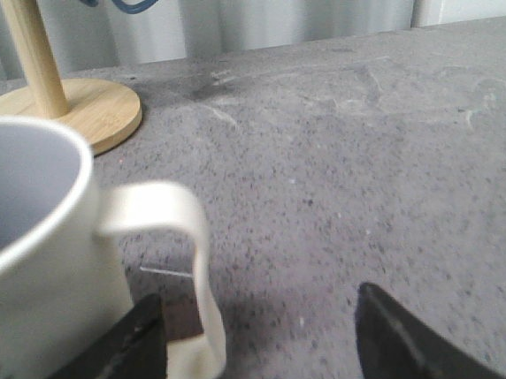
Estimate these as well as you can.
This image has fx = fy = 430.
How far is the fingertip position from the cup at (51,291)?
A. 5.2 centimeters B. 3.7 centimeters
A.

